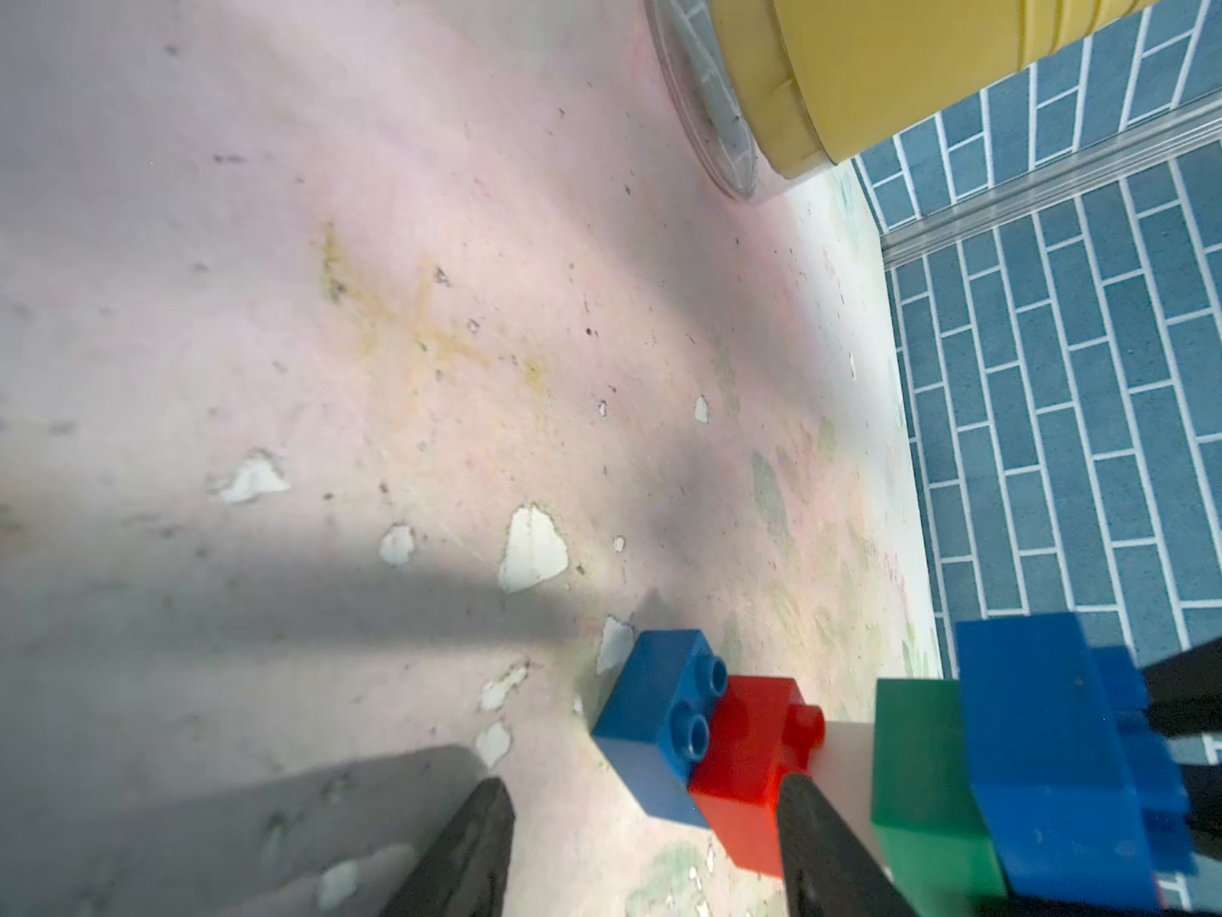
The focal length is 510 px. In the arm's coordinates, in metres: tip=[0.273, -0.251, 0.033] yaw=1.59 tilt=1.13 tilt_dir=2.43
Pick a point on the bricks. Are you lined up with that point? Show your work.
Bricks: at (751, 754)
Going straight down, the gripper lands at: (551, 766)
Error right in the picture ≈ 0.030 m
Error up in the picture ≈ 0.000 m
Picture right, in the arm's axes = (cos(yaw), sin(yaw)) = (cos(1.59), sin(1.59)) = (-0.019, 1.000)
Picture up, in the arm's axes = (-sin(yaw), cos(yaw)) = (-1.000, -0.019)
Move = error right · picture right + error up · picture up = 0.030 · (-0.019, 1.000) + 0.000 · (-1.000, -0.019) = (-0.001, 0.030) m
Goal = tip + move = (0.273, -0.251) + (-0.001, 0.030) = (0.272, -0.221) m
Length of the move = √((-0.001)² + 0.030²) = 0.030 m
Lined up (within 0.02 m)? 0.030 ≥ 0.02, so no
